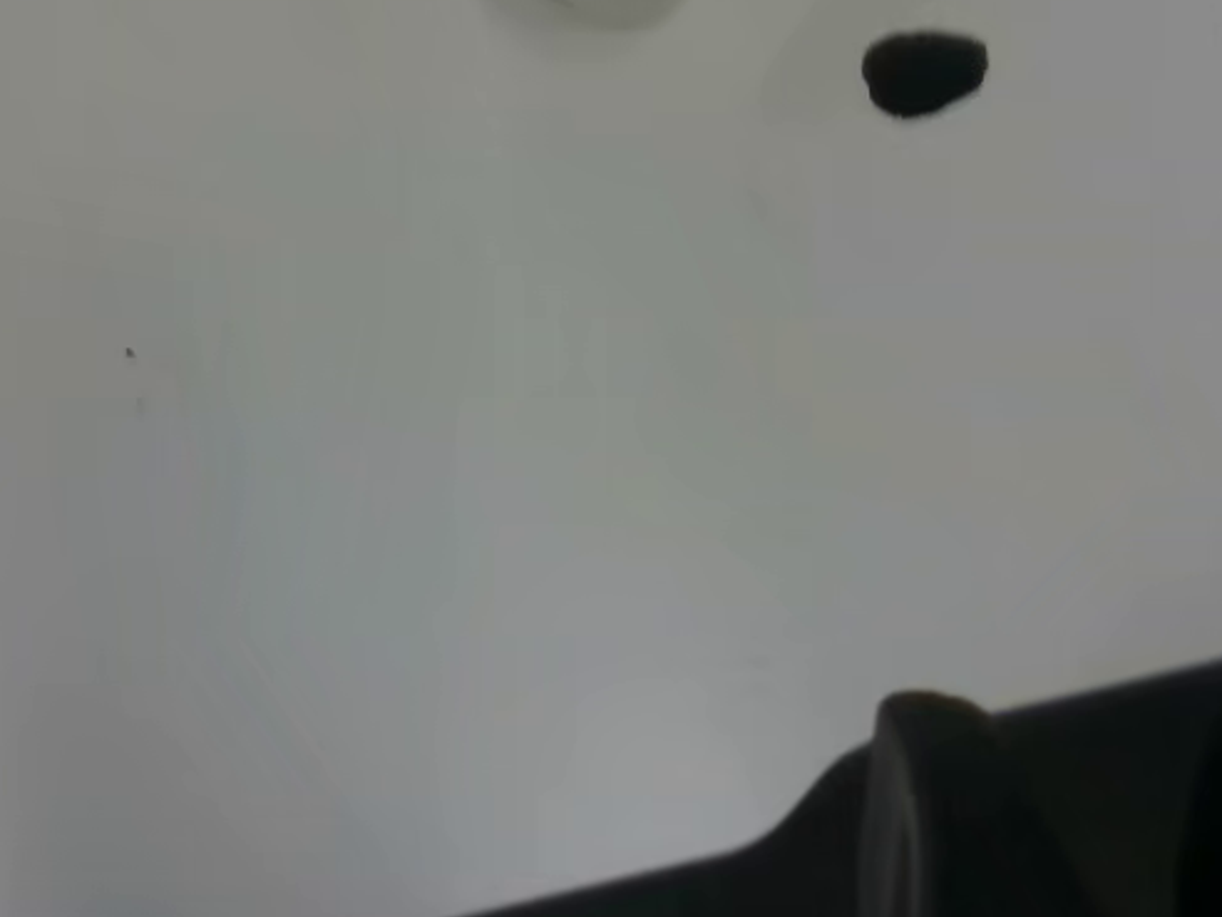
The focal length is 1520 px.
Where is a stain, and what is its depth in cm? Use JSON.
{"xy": [922, 75], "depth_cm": 63.4}
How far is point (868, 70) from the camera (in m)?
0.634
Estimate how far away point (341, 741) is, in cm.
53.4
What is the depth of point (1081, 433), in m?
0.582
